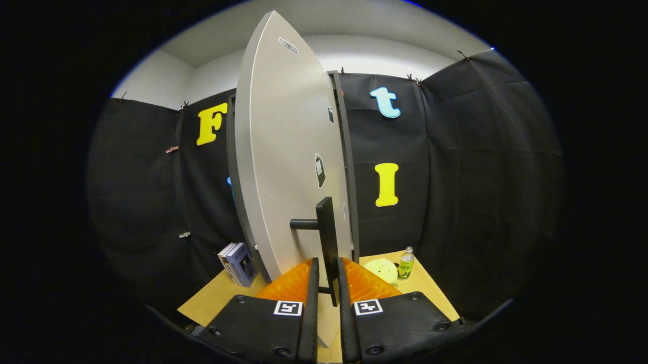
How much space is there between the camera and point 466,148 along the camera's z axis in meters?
0.650

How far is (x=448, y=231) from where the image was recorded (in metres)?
0.817

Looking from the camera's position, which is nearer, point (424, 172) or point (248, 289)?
point (248, 289)

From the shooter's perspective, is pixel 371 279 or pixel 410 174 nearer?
pixel 371 279

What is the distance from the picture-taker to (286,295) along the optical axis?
7.6 centimetres

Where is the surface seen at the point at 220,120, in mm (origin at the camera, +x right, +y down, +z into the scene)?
(-678, -496, 806)

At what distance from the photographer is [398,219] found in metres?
0.981

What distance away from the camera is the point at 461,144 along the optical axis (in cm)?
67.4

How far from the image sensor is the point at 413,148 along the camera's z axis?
0.905 metres

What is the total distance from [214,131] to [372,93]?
1036mm

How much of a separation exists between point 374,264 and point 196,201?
3.693 ft

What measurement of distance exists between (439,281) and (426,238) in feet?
1.369

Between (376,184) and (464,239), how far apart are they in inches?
27.15

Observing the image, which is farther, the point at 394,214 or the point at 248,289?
the point at 394,214

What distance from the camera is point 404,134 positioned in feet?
2.930

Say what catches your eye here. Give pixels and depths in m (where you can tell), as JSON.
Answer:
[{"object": "wooden tabletop", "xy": [213, 298]}, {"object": "shoe cabinet door", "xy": [283, 167]}, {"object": "small green-labelled bottle", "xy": [405, 264], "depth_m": 0.494}]

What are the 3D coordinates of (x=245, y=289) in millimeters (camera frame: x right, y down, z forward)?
(-402, 569, 589)

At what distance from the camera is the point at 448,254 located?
0.786 m
